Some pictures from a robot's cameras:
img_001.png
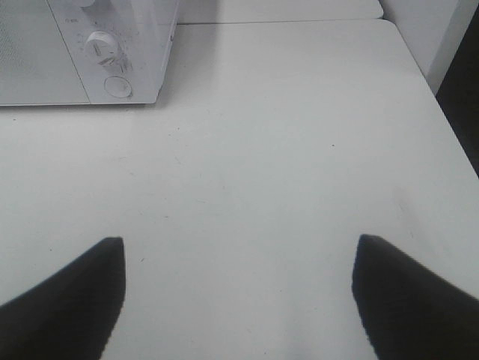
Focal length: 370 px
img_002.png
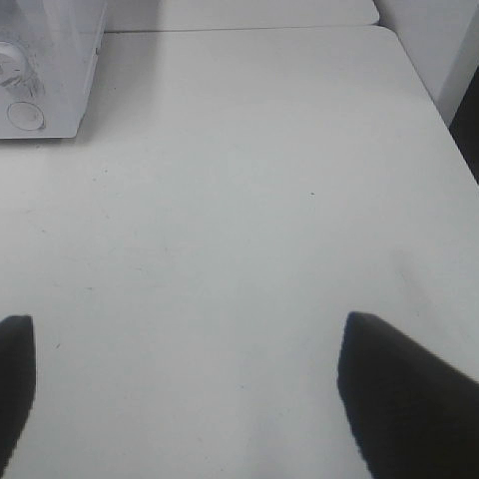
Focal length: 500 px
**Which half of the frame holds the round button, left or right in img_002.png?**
left

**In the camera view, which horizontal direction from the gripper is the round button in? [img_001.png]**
left

